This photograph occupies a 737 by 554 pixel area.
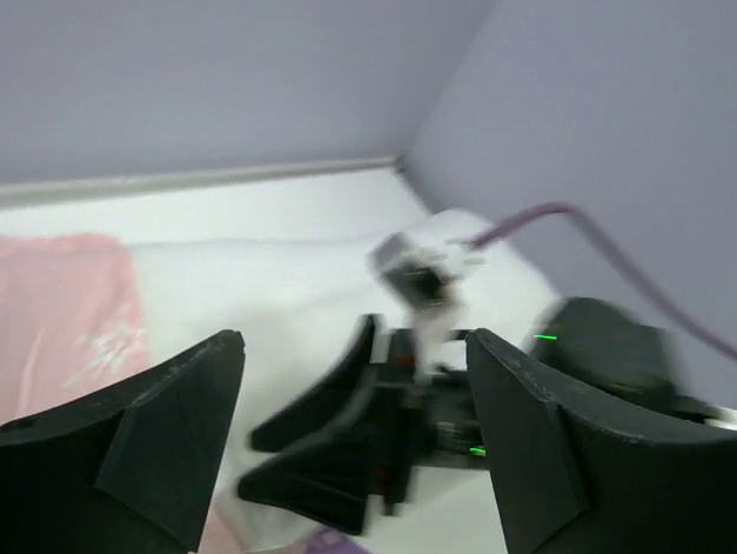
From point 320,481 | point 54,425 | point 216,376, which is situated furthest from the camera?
point 320,481

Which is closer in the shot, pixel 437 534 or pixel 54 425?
pixel 54 425

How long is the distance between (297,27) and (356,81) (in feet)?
0.517

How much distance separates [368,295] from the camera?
26.48 inches

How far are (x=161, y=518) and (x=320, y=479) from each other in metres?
0.167

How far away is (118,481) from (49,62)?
53.1 centimetres

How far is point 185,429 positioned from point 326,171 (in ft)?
2.472

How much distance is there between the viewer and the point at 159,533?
3.70 inches

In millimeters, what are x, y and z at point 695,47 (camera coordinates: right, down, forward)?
(405, -284, 568)

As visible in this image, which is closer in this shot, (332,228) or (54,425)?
(54,425)

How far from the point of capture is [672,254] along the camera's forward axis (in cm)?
64.4

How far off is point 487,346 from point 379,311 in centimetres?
53.5

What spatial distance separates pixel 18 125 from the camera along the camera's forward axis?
0.490 m

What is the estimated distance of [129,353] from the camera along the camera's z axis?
0.465 meters

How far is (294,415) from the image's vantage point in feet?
0.997

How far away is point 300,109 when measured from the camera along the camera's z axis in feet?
2.337

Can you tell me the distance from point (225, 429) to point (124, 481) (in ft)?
0.179

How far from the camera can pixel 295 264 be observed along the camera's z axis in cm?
65.0

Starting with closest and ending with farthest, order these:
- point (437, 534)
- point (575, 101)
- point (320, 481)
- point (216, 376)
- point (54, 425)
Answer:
point (54, 425) → point (216, 376) → point (320, 481) → point (437, 534) → point (575, 101)

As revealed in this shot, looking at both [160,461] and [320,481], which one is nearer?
[160,461]

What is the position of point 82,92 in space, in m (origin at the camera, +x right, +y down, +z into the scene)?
(-0.311, -0.201, 0.501)

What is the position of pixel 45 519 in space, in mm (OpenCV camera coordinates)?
(-45, 34, 64)

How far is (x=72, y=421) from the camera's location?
0.076 metres
